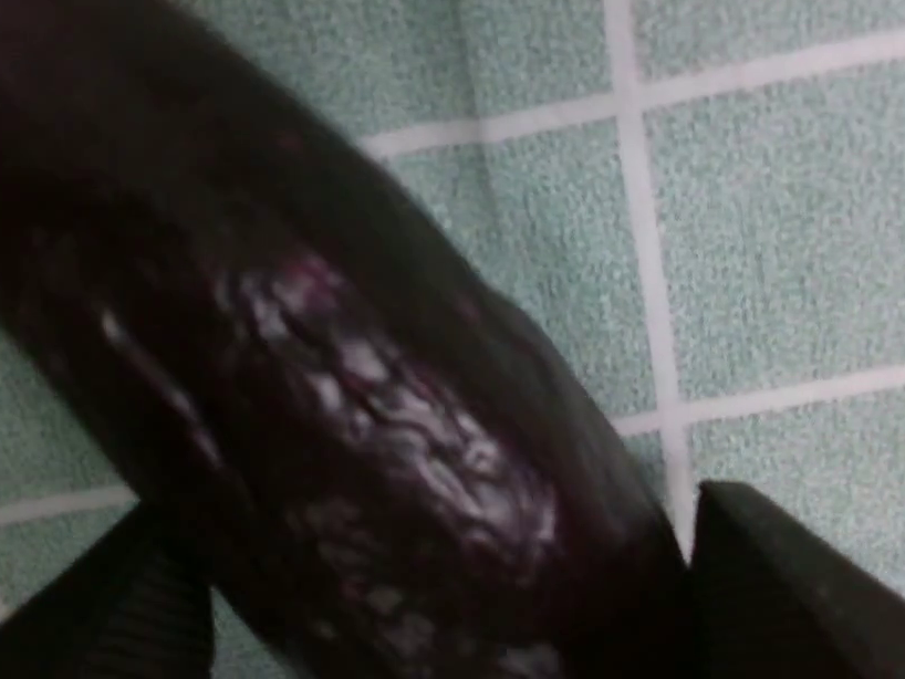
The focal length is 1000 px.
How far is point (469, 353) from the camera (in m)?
0.09
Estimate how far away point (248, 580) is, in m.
0.09
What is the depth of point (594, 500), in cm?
8.9
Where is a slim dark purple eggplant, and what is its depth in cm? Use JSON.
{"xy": [325, 398], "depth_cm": 8.1}
